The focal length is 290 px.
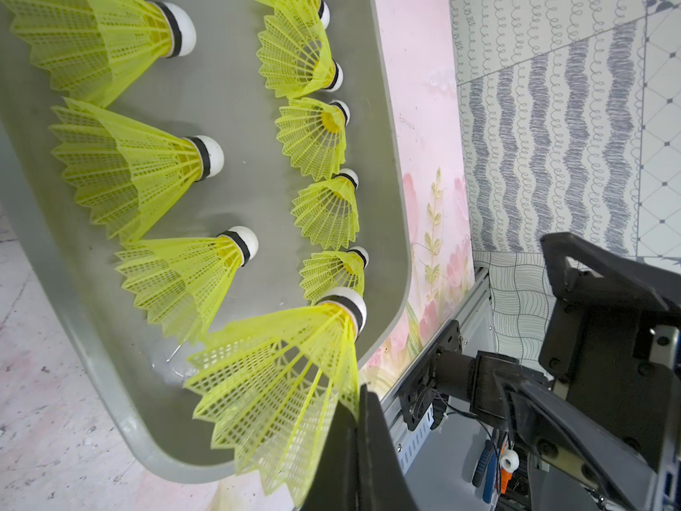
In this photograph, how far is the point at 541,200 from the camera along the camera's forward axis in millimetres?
553

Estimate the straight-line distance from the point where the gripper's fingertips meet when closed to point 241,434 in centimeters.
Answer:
5.0

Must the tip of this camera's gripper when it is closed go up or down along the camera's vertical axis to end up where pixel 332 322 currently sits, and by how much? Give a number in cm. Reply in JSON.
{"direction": "up", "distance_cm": 2.2}

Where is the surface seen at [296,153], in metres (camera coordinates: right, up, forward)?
(-0.040, 0.087, 0.263)

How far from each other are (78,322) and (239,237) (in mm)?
97

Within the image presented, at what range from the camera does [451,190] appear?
0.518m

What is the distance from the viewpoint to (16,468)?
158 mm

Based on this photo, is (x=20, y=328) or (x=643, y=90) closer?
(x=20, y=328)

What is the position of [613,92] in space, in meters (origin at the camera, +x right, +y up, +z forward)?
(0.446, 0.249, 0.435)

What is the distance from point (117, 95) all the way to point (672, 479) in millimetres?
341

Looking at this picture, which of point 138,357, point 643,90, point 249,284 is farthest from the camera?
point 643,90

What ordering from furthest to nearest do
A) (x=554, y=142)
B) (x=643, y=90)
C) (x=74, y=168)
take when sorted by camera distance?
(x=554, y=142), (x=643, y=90), (x=74, y=168)

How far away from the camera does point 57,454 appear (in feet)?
0.551

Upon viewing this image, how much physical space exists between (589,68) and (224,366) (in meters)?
0.656

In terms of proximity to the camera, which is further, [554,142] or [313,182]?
[554,142]

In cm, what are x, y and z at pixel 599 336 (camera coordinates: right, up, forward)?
(17.2, -5.0, 18.2)

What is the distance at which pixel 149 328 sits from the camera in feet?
0.627

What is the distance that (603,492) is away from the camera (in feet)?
0.452

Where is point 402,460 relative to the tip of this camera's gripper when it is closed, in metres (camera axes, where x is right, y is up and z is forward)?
(0.085, -0.227, 0.317)

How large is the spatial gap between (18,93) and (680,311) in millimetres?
366

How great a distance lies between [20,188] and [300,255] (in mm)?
183

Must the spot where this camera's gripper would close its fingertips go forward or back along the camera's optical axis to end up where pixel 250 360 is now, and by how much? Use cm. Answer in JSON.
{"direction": "forward", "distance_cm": 2.8}

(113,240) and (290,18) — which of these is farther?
(290,18)

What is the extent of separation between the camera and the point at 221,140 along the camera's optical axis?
0.219 metres

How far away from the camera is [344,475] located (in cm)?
6.5

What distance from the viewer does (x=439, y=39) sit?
1.527 feet

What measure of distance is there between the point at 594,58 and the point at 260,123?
21.99 inches
